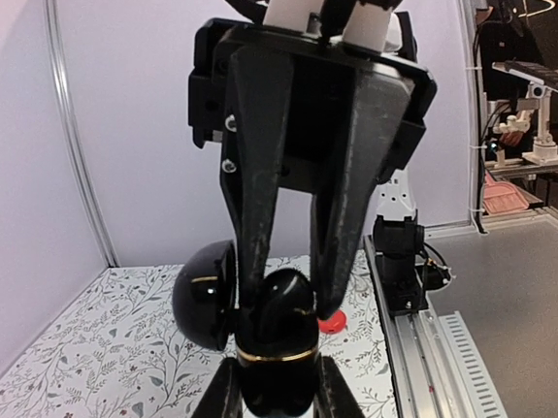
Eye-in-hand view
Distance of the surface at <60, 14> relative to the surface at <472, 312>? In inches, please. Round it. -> The distance is about 47 inches.
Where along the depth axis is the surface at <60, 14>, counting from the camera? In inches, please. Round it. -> Maybe 26 inches.
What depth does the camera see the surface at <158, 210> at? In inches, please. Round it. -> Around 33 inches.
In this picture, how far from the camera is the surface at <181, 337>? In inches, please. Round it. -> Estimated at 21 inches.
